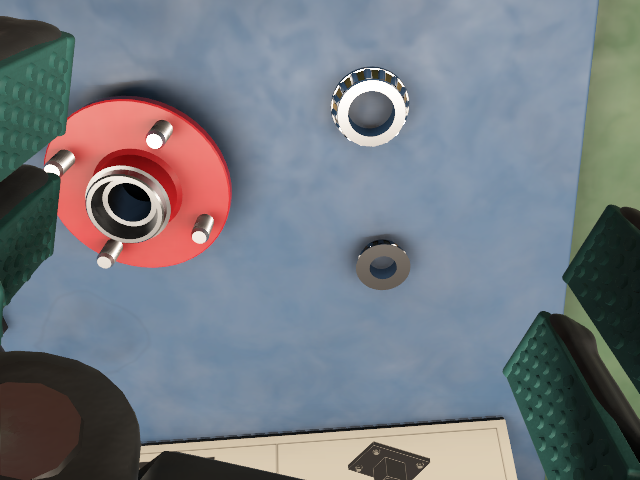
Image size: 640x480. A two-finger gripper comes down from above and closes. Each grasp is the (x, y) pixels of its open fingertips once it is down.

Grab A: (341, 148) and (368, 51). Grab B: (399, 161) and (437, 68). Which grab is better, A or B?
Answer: A

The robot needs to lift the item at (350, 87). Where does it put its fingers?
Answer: [[317, 116], [422, 92]]

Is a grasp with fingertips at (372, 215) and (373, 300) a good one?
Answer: Yes

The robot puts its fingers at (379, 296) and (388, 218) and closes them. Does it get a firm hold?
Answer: Yes

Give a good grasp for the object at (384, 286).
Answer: [[341, 264], [422, 253]]

